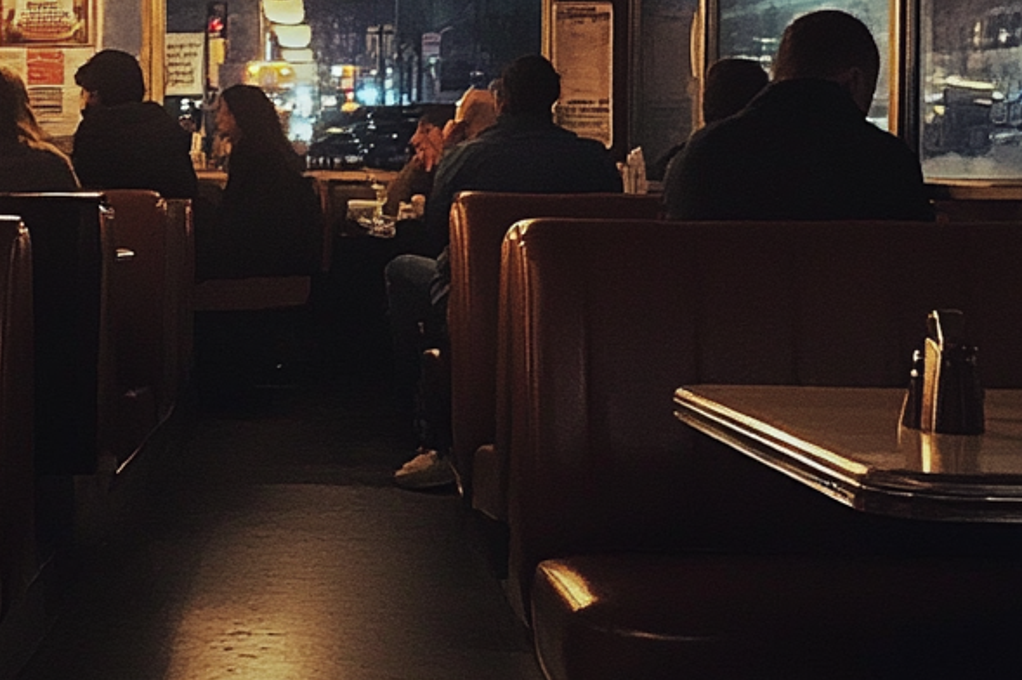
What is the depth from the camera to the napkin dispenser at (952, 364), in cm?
225.6
